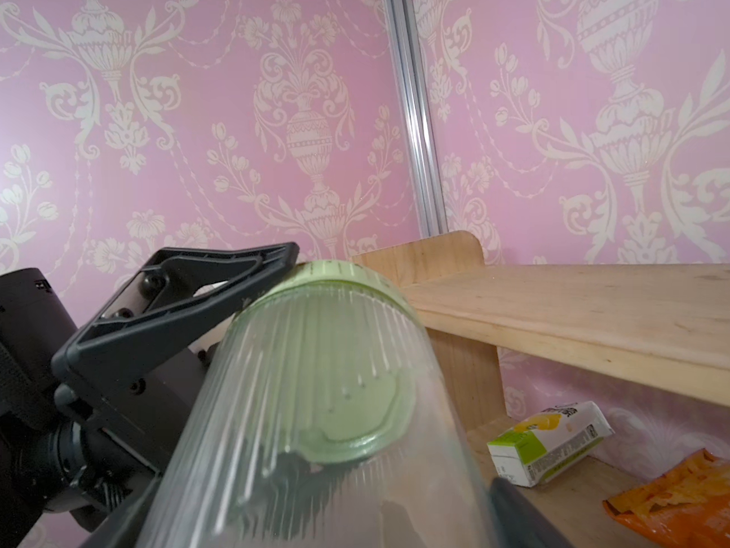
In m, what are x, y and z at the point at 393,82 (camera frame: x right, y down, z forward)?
(0.046, -0.322, 0.711)

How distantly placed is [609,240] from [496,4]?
33.1 centimetres

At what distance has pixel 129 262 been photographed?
0.51 m

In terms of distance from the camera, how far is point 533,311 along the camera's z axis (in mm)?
291

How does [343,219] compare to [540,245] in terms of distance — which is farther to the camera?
[343,219]

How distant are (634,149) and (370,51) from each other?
0.44 meters

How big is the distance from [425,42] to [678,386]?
654mm

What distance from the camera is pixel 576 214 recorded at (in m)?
0.52

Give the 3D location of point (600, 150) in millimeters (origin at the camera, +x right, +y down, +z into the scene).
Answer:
(266, -130, 478)

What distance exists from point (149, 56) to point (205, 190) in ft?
0.62

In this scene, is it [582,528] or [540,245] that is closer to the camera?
[582,528]

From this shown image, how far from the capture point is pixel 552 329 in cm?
24.3

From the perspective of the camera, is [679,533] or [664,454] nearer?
[679,533]

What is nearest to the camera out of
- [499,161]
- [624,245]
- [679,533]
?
[679,533]

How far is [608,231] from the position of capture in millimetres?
487

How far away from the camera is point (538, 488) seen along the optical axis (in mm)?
434

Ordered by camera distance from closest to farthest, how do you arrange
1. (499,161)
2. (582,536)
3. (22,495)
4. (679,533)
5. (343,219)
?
(22,495) → (679,533) → (582,536) → (499,161) → (343,219)

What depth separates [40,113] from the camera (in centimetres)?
46.0

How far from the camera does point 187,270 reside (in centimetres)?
15.6

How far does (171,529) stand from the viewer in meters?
0.06

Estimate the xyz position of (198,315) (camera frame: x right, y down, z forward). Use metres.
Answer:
(-0.056, 0.013, 0.120)

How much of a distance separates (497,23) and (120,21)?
0.53 meters

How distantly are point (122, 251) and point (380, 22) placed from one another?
1.864ft
